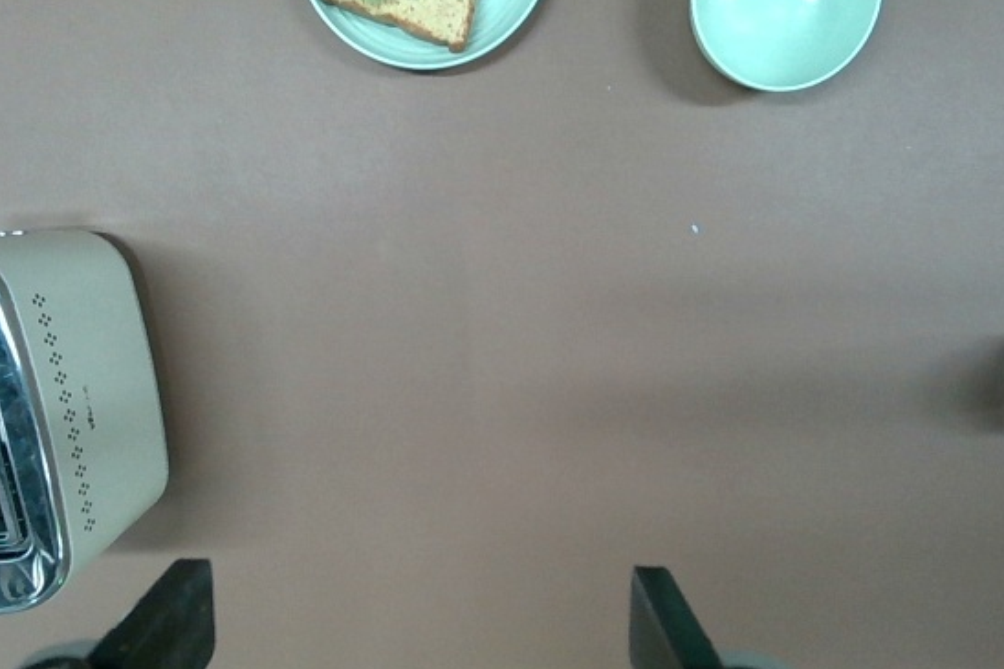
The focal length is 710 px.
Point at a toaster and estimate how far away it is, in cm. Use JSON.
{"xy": [11, 338], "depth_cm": 43.6}
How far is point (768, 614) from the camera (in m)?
0.648
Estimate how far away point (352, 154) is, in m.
0.583
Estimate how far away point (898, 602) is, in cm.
64.3
